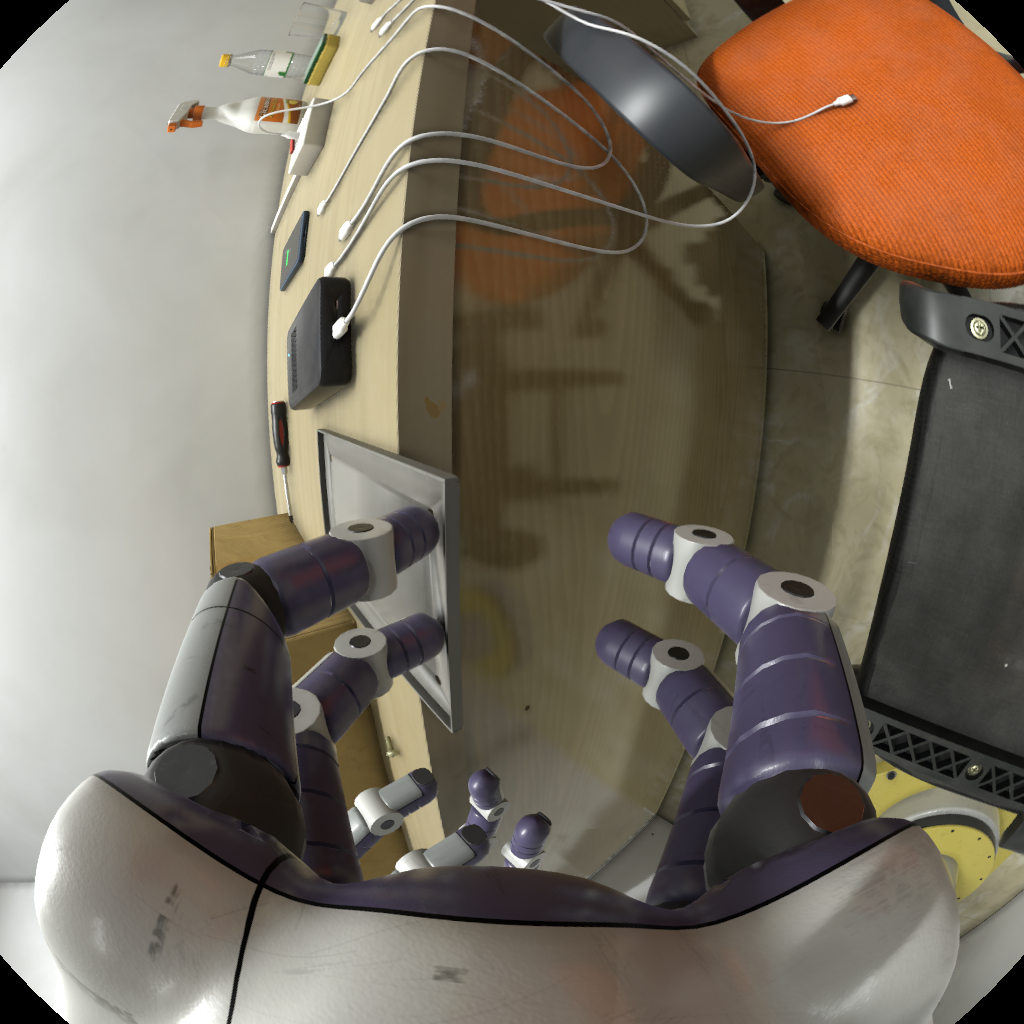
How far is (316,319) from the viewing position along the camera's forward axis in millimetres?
250

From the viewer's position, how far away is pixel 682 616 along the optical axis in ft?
2.013

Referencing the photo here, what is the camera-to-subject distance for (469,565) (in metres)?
0.300

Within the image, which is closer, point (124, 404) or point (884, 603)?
point (884, 603)

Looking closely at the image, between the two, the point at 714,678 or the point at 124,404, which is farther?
the point at 124,404

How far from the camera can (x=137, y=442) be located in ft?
1.766

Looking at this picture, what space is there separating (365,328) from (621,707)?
22.88 inches

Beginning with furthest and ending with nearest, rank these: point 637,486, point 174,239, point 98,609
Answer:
point 98,609 → point 174,239 → point 637,486

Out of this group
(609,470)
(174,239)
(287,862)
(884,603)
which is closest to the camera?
(287,862)

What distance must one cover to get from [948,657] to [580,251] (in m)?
0.464

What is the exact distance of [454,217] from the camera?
0.645 ft

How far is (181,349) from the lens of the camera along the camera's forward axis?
0.556m

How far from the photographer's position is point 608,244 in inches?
12.50

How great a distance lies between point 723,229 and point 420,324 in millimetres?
567

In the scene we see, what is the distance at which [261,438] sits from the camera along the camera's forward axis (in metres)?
0.714

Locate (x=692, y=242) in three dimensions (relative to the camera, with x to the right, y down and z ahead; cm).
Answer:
(23.4, -35.0, 41.4)

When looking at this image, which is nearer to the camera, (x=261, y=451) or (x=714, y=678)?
(x=714, y=678)

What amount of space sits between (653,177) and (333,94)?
441 mm

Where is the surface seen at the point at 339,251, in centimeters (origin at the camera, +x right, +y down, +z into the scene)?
(-14.8, -22.3, 27.8)

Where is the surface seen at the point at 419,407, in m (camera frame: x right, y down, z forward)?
(-0.054, -0.061, 0.230)

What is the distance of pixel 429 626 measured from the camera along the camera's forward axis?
0.648 feet

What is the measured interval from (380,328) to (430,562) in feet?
0.478

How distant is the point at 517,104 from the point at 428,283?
0.207m
